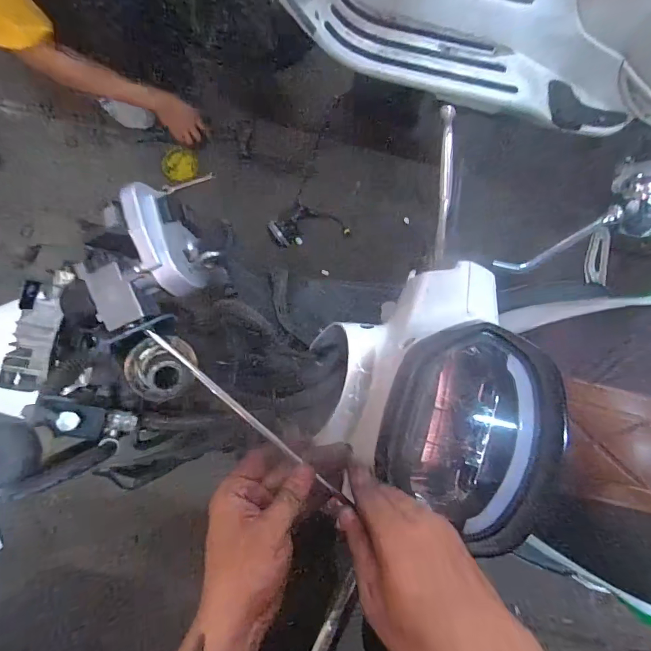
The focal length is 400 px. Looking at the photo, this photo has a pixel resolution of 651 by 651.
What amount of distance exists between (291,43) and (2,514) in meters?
1.439

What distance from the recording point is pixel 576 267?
2.448 feet

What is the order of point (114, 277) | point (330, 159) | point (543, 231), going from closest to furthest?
1. point (114, 277)
2. point (543, 231)
3. point (330, 159)

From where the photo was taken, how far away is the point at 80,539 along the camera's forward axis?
1.184 metres

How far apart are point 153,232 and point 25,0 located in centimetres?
87.6

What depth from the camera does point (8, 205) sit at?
115.9 centimetres

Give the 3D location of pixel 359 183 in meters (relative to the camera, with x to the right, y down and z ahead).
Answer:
(0.097, -0.392, 1.093)

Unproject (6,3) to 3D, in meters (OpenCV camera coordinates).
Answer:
(-0.592, -0.600, 0.759)

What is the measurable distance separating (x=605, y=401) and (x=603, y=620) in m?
1.115

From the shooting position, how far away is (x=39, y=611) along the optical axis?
1020mm

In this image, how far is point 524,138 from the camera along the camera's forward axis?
877mm

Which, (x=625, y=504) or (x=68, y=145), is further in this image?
(x=68, y=145)

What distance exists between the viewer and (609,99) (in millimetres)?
729

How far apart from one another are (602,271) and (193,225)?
980 millimetres

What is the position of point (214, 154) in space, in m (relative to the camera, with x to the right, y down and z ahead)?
(-0.324, -0.502, 1.180)

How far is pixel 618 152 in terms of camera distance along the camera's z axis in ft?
2.577

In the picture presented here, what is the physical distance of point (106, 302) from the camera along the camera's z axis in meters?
0.299

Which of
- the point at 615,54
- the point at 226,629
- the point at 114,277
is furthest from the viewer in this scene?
the point at 615,54

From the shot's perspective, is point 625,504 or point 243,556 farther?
point 625,504

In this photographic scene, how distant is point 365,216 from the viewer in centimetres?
110.5

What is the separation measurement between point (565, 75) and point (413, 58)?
0.293 metres

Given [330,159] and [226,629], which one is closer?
[226,629]

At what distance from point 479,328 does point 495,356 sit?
2.8 centimetres
